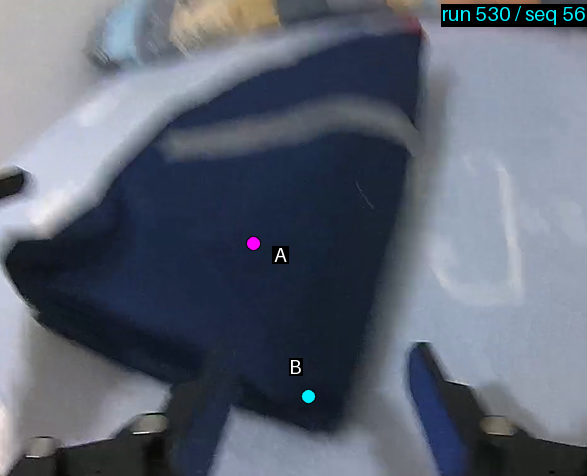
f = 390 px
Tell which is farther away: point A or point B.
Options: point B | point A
point A

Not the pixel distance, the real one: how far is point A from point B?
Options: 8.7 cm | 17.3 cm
8.7 cm

